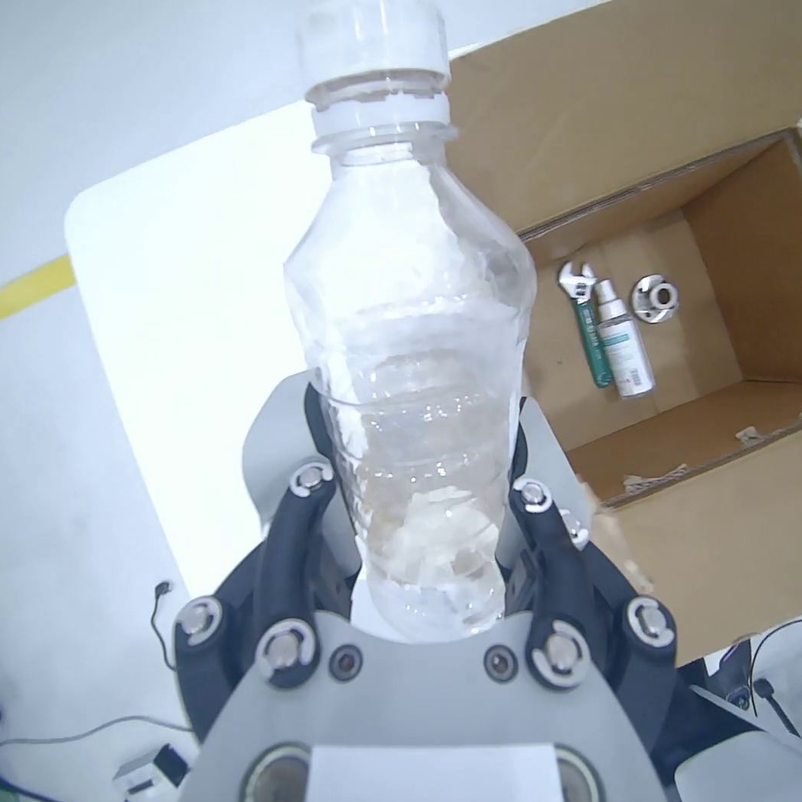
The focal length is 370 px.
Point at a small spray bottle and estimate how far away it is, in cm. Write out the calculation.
Location: (621, 342)
Opposite edges: (600, 281), (639, 395)
Apparent size = sqrt((639 - 600)**2 + (395 - 281)**2) = 120 px
Real size ~ 14.1 cm
Distance from the camera = focal length * real size / apparent size = 370 * 14.1 / 120 = 43.5 cm
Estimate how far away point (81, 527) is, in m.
1.106
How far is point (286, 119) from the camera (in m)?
0.439
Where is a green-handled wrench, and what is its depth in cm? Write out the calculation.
Location: (581, 283)
Opposite edges: (571, 262), (611, 376)
Apparent size = sqrt((611 - 571)**2 + (376 - 262)**2) = 121 px
Real size ~ 14.7 cm
Distance from the camera = focal length * real size / apparent size = 370 * 14.7 / 121 = 45.0 cm
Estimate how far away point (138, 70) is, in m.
1.023
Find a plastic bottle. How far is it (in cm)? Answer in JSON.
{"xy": [412, 292], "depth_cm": 8.6}
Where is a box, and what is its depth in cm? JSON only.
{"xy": [632, 135], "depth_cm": 25.2}
